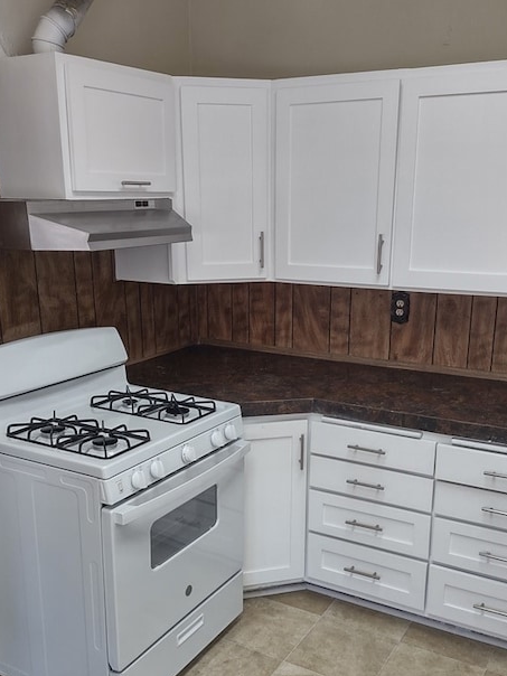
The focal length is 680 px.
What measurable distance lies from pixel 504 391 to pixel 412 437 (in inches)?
19.8

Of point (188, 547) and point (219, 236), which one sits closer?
point (188, 547)

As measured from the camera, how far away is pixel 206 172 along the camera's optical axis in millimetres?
2755

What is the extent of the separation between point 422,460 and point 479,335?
2.31 ft

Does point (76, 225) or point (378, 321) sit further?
point (378, 321)

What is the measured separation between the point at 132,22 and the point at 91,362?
1.49m

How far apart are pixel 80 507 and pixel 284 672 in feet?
3.31

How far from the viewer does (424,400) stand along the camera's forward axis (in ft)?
8.38

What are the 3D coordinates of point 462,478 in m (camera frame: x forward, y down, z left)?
(2.33, 0.49, -0.73)

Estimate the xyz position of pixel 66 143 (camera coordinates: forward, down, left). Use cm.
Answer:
(224, -62, 60)

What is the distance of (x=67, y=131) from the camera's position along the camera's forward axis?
2.24m

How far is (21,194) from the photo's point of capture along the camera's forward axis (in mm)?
2351

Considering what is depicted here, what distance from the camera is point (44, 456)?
6.49 feet

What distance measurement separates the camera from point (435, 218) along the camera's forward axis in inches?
99.9

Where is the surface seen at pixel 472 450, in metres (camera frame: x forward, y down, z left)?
(2.31, 0.39, -0.76)

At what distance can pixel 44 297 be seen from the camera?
2629 mm

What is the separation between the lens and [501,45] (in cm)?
267

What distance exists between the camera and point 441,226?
2532 mm

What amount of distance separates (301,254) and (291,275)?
101 mm

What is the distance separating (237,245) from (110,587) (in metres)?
1.49
